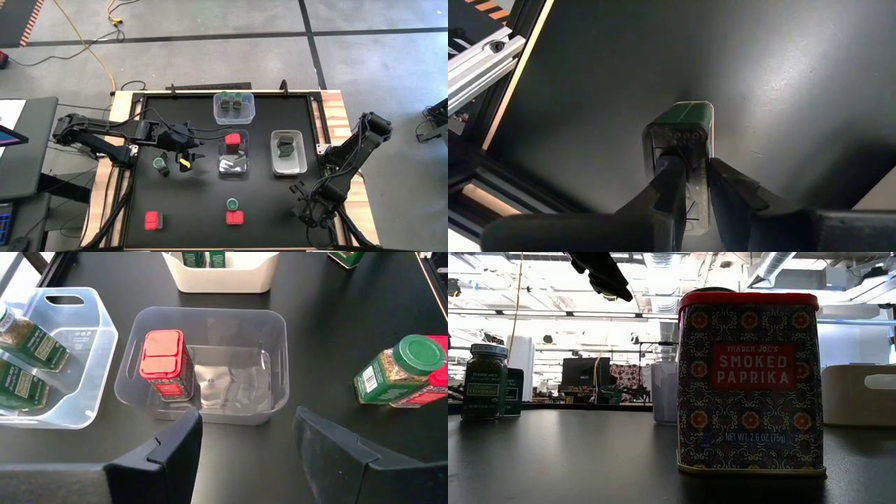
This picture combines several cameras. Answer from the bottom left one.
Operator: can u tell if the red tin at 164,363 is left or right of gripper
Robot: Left, judging by the image.
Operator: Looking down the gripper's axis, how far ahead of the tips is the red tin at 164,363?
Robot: 156 mm.
